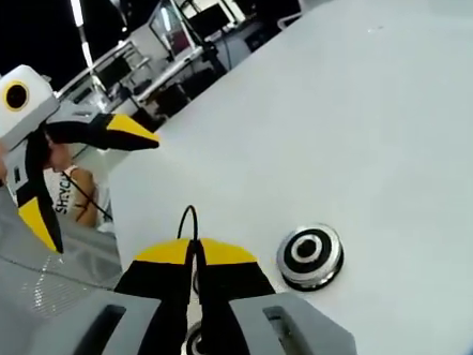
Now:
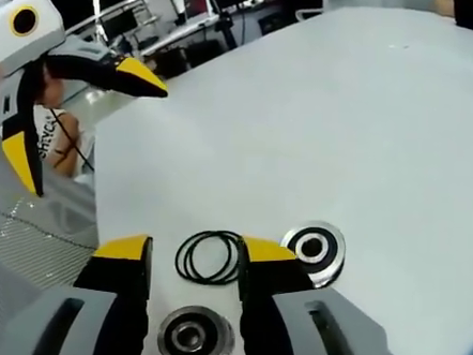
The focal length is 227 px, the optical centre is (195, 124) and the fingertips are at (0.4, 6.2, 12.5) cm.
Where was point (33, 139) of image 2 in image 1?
[47, 203]
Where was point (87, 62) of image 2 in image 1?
[81, 126]
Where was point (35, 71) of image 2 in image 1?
[38, 139]
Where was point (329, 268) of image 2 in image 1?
[323, 266]
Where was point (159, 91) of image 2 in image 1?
[151, 142]
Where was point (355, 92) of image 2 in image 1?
[339, 89]
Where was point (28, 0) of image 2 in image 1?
[16, 75]
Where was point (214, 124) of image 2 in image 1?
[213, 154]
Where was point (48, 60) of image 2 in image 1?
[47, 128]
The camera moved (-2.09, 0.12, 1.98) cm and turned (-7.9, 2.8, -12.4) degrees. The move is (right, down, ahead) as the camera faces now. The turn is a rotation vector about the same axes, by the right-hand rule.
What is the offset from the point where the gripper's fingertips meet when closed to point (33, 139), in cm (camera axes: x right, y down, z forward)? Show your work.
Same point in image 1: (47, 203)
Lens distortion: too large to triangulate
Depth: about 13.1 cm
Right of the camera: about -11.4 cm
Down from the camera: about 1.1 cm
From the fingertips = (right, down, depth) - fingertips = (-11.4, 1.1, 13.1) - (0.4, 6.2, 12.5) = (-11.8, -5.1, 0.6) cm
Would closing now pinch that exact spot? no
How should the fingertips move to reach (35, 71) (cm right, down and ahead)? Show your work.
Same point in image 1: (38, 139)
Lens distortion: too large to triangulate
Depth: about 18.2 cm
Right of the camera: about -16.0 cm
Down from the camera: about -5.3 cm
From the fingertips = (right, down, depth) - fingertips = (-16.0, -5.3, 18.2) - (0.4, 6.2, 12.5) = (-16.4, -11.5, 5.7) cm
Would closing now pinch that exact spot? no
